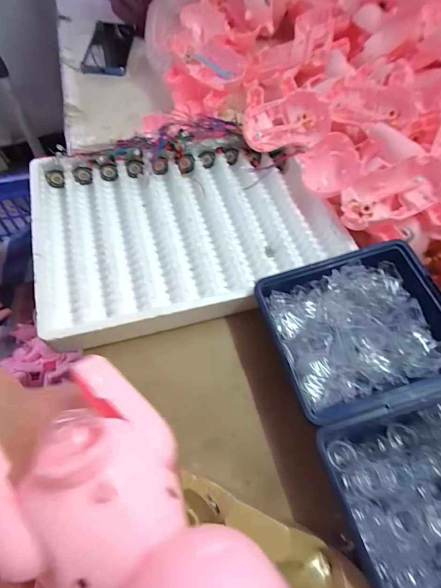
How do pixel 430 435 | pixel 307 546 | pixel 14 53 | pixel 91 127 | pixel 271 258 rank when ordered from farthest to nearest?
1. pixel 14 53
2. pixel 91 127
3. pixel 271 258
4. pixel 430 435
5. pixel 307 546

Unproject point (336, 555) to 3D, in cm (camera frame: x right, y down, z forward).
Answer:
(8.8, 19.8, 24.7)

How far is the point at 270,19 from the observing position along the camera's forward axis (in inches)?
22.39

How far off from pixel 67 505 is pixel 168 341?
0.236 m

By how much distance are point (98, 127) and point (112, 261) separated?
28.4 cm

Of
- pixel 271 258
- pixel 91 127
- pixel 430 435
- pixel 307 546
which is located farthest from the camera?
pixel 91 127

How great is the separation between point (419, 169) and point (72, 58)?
62.3cm

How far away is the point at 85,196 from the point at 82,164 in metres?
0.039

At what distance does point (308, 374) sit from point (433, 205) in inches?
10.09

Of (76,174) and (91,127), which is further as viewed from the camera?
(91,127)

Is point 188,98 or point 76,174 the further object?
point 188,98

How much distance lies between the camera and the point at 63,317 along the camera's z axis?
323mm

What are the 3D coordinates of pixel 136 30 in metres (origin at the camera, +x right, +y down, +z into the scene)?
(-0.169, -0.528, 0.656)

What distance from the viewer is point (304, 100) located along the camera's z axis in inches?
17.11

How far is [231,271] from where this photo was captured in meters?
0.381

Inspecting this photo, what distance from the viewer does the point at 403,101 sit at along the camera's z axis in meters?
0.437

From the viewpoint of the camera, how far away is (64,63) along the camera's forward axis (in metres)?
0.607

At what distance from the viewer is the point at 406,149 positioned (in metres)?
0.411

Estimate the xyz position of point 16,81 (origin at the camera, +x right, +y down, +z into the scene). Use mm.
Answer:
(-661, -691, 1057)

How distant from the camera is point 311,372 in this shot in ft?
0.969

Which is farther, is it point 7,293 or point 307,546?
point 7,293

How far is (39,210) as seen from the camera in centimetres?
36.7

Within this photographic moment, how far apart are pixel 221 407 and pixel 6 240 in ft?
3.196
